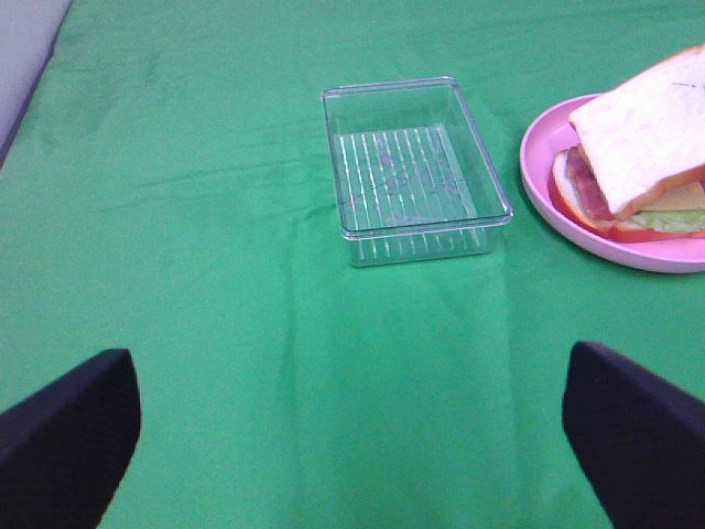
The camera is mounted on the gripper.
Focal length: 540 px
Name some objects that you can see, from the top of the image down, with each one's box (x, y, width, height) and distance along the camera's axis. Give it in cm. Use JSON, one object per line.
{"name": "sandwich", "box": [549, 44, 156, 198], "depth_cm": 42.9}
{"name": "clear plastic container", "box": [323, 77, 189, 190], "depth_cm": 51.4}
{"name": "pink plate", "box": [520, 95, 185, 178], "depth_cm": 52.5}

